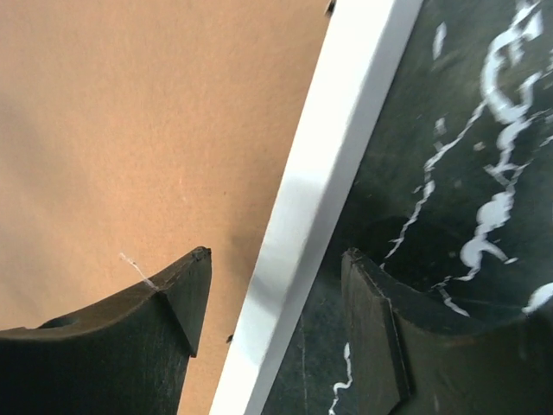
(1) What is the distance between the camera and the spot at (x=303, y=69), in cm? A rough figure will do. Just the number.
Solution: 14
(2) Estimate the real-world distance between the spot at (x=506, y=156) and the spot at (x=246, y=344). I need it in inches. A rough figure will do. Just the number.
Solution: 5
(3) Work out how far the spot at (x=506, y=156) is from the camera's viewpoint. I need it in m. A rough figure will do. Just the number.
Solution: 0.12
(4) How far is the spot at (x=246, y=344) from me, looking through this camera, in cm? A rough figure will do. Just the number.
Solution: 17
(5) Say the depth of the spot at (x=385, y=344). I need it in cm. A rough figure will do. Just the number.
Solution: 8
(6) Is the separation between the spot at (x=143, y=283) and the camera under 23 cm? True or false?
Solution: True
